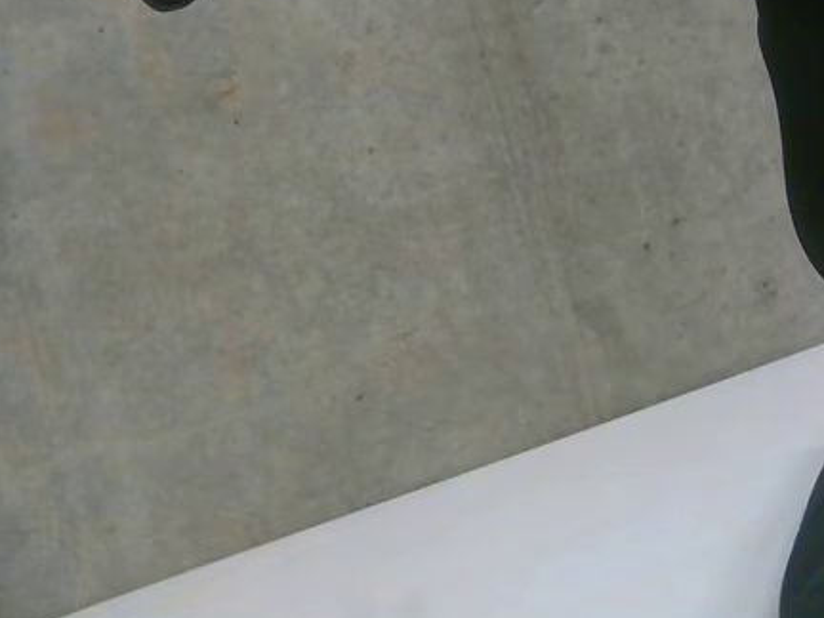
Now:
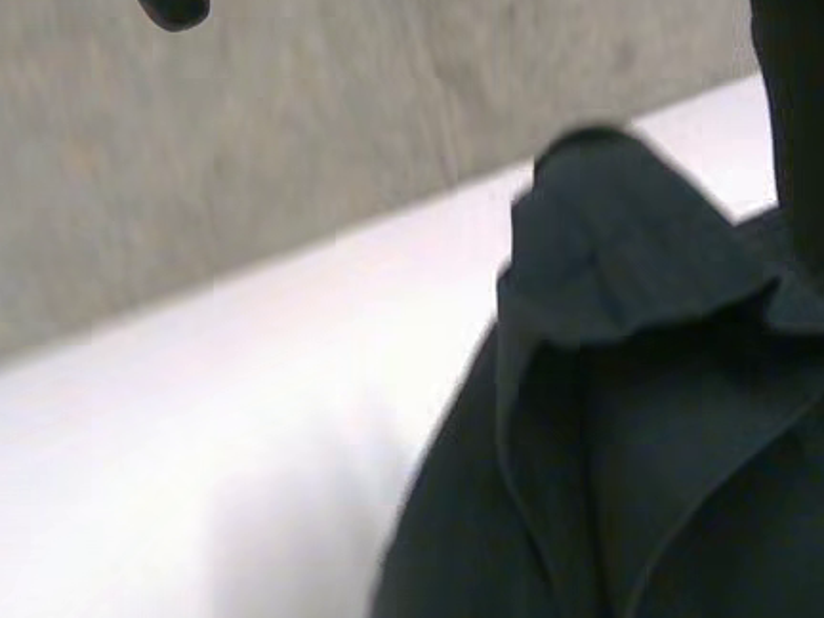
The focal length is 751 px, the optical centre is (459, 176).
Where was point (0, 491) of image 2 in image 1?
out of view
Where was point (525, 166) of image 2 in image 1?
[664, 406]
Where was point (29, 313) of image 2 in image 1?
[172, 534]
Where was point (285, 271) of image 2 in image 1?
[417, 509]
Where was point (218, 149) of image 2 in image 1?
[361, 379]
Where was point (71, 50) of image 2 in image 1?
[240, 283]
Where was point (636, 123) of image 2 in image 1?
[782, 363]
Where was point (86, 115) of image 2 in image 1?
[246, 343]
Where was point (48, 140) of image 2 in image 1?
[210, 365]
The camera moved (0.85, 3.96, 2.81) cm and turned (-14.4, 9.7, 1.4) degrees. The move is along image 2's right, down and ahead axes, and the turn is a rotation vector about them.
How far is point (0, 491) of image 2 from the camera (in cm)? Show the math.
In image 1: out of view, so can't triangulate
Depth by eye ≈ 46.9 cm
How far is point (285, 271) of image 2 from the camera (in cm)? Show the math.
In image 1: (417, 509)
Lens distortion: small
Without the rotation = (417, 509) rotated by (14.4, -9.7, -1.4) degrees = (300, 309)
Parallax in y = 309 − 271 = 38 px
Pixels from centre = 309 − 176 = 133 px
Depth = (focal length × move down − pixels from centre × move ahead) ÷ parallax = (751 × 3.96 − 133 × 2.81) ÷ 38 = (2973.96 − 373.73) ÷ 38 = 2600.23 ÷ 38 = 68.4 cm
